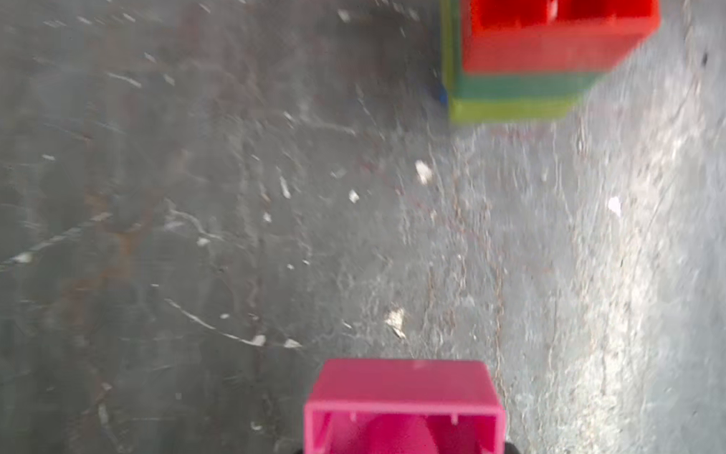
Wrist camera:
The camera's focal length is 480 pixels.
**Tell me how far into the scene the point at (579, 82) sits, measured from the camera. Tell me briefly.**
Somewhere near 102 millimetres.

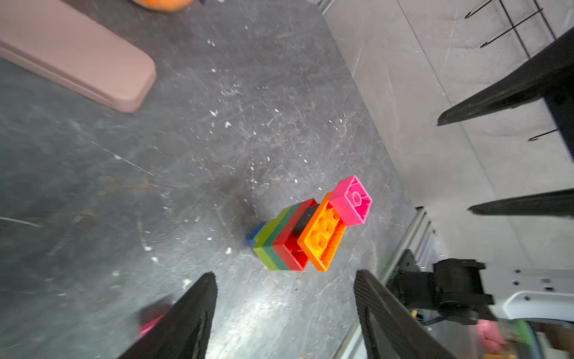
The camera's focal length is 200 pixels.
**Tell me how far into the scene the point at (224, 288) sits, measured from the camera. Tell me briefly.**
Somewhere near 227 millimetres.

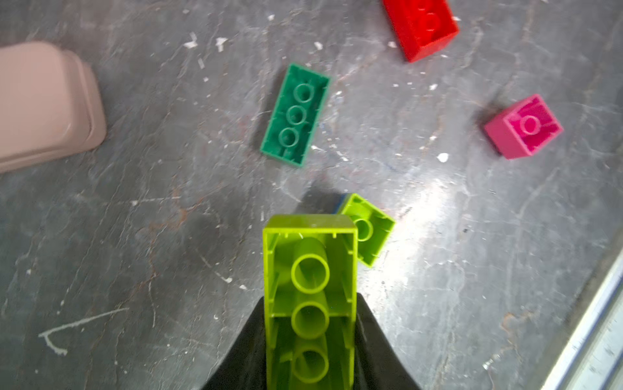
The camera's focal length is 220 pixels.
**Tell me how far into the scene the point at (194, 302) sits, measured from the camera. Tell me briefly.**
Somewhere near 168 millimetres.

